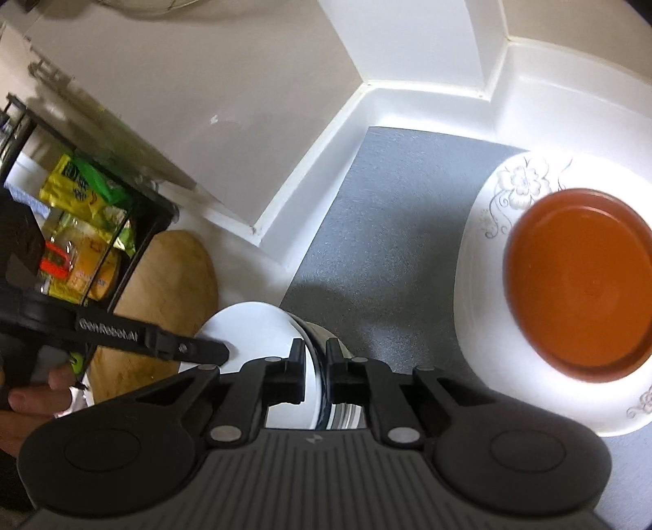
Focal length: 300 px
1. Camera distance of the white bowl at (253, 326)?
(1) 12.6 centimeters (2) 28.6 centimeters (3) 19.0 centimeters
(3) 19.0 centimeters
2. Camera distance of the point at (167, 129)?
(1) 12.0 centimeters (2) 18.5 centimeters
(2) 18.5 centimeters
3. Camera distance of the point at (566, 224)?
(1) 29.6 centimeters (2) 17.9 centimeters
(2) 17.9 centimeters
